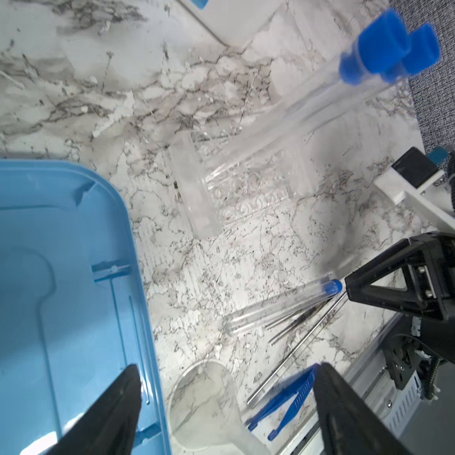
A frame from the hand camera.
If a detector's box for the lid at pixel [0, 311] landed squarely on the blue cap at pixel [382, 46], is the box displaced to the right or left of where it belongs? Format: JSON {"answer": "right"}
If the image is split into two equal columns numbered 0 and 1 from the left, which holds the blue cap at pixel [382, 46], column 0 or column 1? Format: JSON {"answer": "column 1"}
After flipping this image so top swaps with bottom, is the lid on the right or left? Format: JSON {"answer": "left"}
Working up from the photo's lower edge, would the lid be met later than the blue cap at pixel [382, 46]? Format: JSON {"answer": "no"}
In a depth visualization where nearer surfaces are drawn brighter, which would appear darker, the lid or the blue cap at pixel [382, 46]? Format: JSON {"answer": "the lid"}
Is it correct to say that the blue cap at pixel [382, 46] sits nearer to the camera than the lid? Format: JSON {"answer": "yes"}
